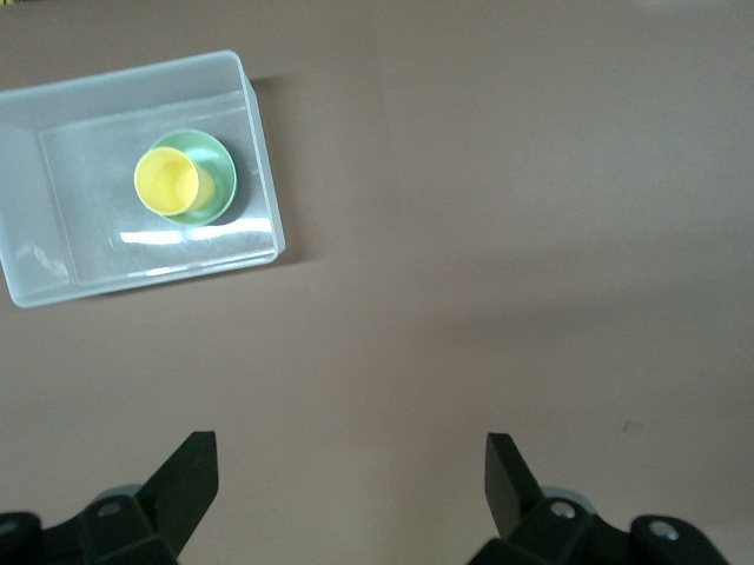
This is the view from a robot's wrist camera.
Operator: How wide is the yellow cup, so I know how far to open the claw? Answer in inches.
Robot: 3.4 inches
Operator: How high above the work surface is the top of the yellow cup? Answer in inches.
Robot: 3.8 inches
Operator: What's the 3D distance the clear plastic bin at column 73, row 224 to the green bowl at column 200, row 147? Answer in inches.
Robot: 8.2 inches
